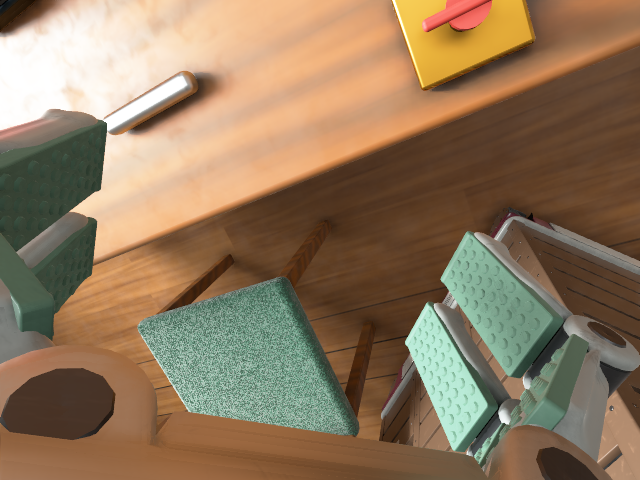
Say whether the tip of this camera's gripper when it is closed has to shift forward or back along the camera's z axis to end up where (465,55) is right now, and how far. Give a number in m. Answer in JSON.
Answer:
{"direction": "forward", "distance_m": 0.183}

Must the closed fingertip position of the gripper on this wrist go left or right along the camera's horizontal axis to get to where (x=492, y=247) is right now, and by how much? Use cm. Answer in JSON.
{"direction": "right", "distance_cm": 6.5}

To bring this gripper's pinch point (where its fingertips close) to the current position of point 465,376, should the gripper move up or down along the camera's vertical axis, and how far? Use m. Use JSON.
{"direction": "down", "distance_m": 0.036}

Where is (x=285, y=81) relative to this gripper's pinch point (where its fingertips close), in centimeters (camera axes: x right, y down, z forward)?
(-2.1, -15.4, 24.4)

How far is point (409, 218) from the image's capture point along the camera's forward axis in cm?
115.3

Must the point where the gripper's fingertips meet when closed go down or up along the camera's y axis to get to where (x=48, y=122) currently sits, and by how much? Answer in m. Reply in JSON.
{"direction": "up", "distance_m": 0.030}

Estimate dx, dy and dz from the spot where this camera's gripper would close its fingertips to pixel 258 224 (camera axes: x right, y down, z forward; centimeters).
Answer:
(-19.0, -5.5, 116.0)

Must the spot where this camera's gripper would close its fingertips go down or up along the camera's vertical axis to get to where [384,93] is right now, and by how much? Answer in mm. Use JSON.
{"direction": "up", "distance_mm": 136}

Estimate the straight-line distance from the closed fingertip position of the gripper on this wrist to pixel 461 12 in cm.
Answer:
21.8

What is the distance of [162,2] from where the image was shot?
374mm

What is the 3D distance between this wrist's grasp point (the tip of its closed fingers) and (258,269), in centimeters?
124.6

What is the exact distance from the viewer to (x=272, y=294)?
825 mm

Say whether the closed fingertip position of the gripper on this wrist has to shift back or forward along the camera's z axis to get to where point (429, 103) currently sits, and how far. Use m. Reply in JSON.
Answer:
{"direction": "forward", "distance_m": 0.219}

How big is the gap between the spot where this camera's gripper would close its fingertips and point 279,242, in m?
1.171

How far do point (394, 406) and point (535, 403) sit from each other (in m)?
1.243

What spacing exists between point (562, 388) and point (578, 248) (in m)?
1.019

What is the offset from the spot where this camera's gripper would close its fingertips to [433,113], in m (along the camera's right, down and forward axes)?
(0.114, -0.117, 0.222)

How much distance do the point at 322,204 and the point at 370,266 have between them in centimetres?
24.9

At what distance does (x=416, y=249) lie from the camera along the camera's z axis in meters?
1.183

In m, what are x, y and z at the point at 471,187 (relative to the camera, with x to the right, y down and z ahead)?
(0.417, -0.145, 1.076)
